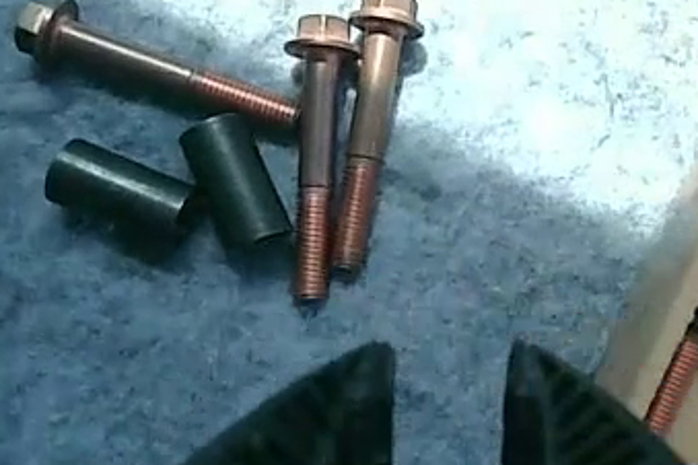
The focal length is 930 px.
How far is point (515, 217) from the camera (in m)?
0.25
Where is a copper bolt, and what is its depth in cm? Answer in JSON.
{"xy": [50, 33], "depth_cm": 23.7}
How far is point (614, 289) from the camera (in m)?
0.25
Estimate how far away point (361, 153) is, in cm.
24.2
